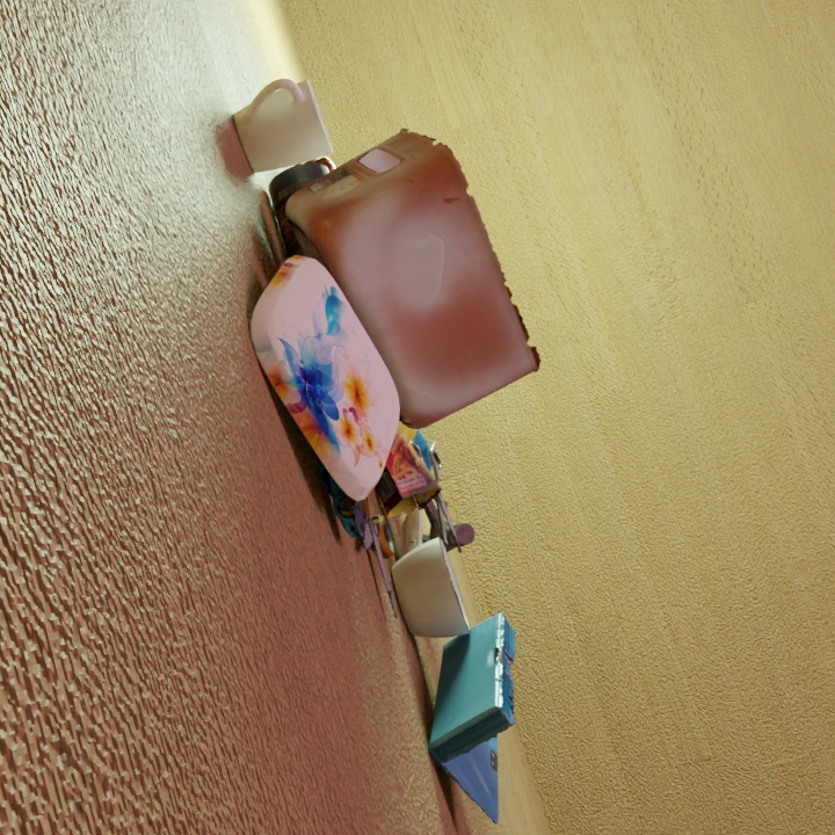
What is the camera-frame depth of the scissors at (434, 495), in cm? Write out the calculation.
Opposite edges: (415, 435), (464, 545)
Actual size across the line of sight ~ 14.5 cm
Apparent size = sqrt((464 - 415)**2 + (545 - 435)**2) = 120 px
Focal length ~ 1060 px
Depth = focal length * actual size / apparent size = 1060 * 14.5 / 120 = 128.1 cm
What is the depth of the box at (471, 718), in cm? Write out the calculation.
Opposite edges: (502, 613), (477, 804)
Actual size across the line of sight ~ 20.6 cm
Apparent size = sqrt((502 - 477)**2 + (804 - 613)**2) = 193 px
Depth = focal length * actual size / apparent size = 1060 * 20.6 / 193 = 113.1 cm
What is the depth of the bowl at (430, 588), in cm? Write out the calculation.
Opposite edges: (422, 543), (449, 637)
Actual size across the line of sight ~ 11.3 cm
Apparent size = sqrt((449 - 422)**2 + (637 - 543)**2) = 98 px
Depth = focal length * actual size / apparent size = 1060 * 11.3 / 98 = 122.2 cm
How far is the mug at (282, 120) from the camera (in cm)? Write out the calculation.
Opposite edges: (272, 81), (300, 163)
Actual size across the line of sight ~ 9.3 cm
Apparent size = sqrt((300 - 272)**2 + (163 - 81)**2) = 87 px
Depth = focal length * actual size / apparent size = 1060 * 9.3 / 87 = 113.3 cm
